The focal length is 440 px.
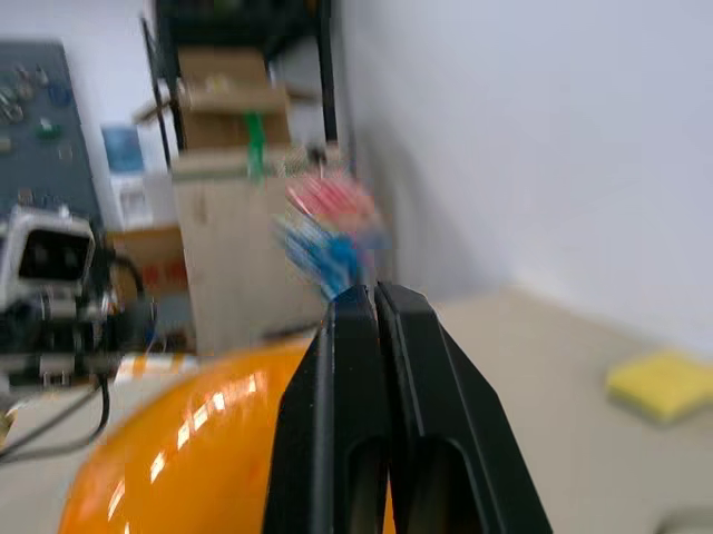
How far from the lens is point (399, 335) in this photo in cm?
7.2

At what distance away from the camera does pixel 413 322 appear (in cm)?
7.5

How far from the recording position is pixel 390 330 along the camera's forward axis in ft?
0.24

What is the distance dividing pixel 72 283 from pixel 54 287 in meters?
0.01

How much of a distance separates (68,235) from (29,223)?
21 mm

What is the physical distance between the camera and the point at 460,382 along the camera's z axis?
6.6 centimetres

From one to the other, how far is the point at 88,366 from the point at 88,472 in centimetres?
9.3

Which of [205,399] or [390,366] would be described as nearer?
[390,366]

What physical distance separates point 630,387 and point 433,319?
49.7 cm

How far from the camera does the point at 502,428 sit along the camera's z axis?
0.202 ft

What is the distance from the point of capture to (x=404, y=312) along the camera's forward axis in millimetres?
77

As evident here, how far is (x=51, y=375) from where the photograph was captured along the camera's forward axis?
0.26 meters

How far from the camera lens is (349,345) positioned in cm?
6.9

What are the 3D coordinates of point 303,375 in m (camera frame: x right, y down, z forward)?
(-0.007, 0.017, 0.067)

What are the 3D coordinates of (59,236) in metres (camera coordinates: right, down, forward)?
(-0.175, -0.018, 0.261)

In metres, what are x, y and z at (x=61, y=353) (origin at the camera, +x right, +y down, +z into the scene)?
(-0.172, 0.052, 0.259)

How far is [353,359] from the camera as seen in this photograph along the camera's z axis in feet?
0.22

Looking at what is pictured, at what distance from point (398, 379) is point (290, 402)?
16 millimetres
